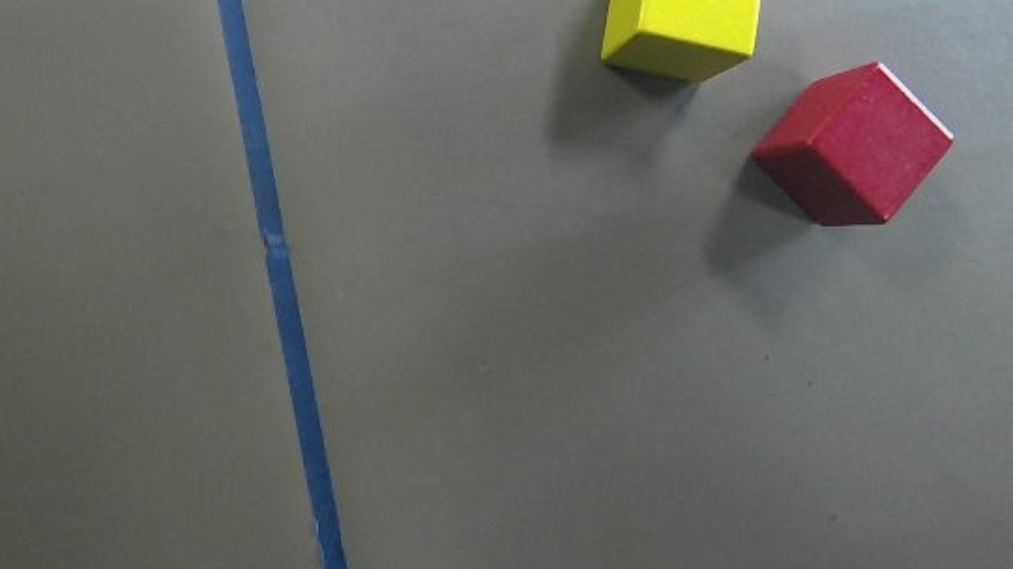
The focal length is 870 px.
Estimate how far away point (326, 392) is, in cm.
36.3
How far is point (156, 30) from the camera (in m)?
0.363
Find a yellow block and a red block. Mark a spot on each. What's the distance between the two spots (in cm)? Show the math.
Yellow block: pixel (682, 17), depth ≈ 34.7 cm
Red block: pixel (858, 143), depth ≈ 35.5 cm
Offset across the image ≈ 8.9 cm
Depth offset = 35.5 - 34.7 = 0.8 cm
Total distance = sqrt(offset across the image^2 + depth offset^2) = sqrt(8.9^2 + 0.8^2) = 8.9 cm
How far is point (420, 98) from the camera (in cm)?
37.8
